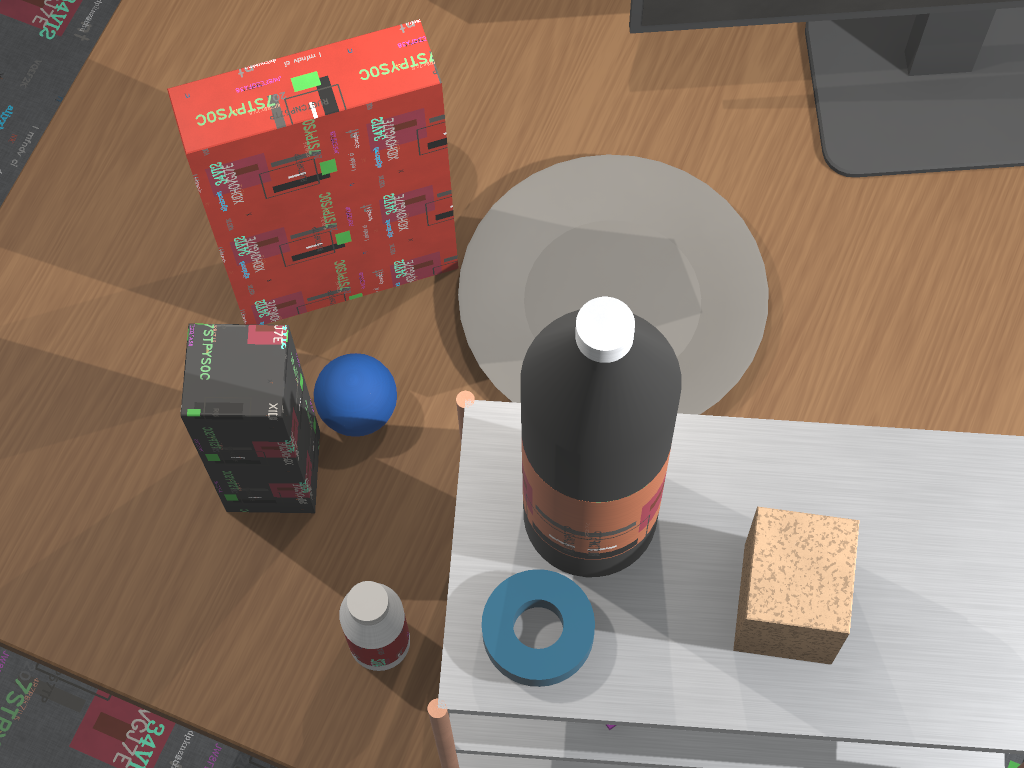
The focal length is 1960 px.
Input: Could you check which is nearer to the camera, pixel (x=934, y=117) or the box at (x=251, y=417)?
Output: the box at (x=251, y=417)
Input: does pixel (x=508, y=497) exceed 230 cm in distance from the camera
Output: no
Input: Checking: how far is the box at (x=251, y=417) from the bottle at (x=375, y=626)? No need to be exact.
Output: 19 cm
Input: If I drew a straight line from pixel (x=238, y=171) to the plate at (x=623, y=254), how long would it be? No need to be exact.
Output: 39 cm
Input: i need the depth for the plate at (x=623, y=254)
No need to be exact.
Output: 165 cm
Input: What's the distance to the bottle at (x=375, y=626) from the camera position? No need to be exact.
Output: 144 cm
Input: Any idea how far pixel (x=934, y=117) is from pixel (x=508, y=497)? No need to be exact.
Output: 62 cm
